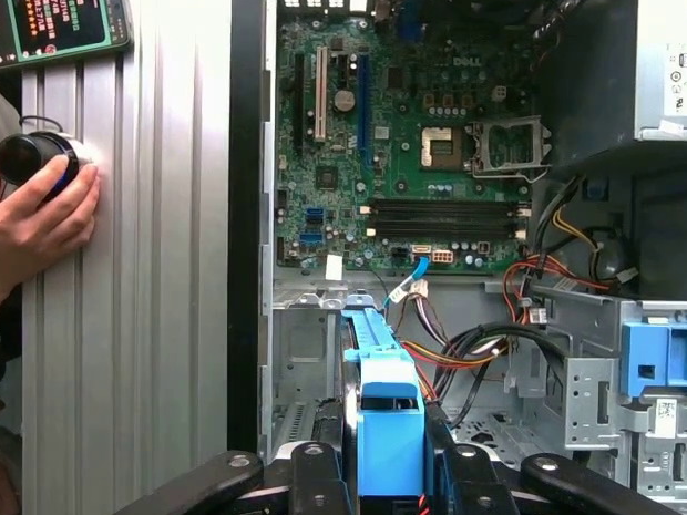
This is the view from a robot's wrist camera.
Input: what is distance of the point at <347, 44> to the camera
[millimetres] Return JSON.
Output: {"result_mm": 419}
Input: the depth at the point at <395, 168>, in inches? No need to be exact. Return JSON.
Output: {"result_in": 17}
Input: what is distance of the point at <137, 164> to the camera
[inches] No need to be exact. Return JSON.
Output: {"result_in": 17}
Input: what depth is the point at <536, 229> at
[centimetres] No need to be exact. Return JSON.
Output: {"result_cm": 42}
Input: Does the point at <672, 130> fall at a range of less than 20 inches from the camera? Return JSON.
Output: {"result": true}
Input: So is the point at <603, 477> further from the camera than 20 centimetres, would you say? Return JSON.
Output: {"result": false}
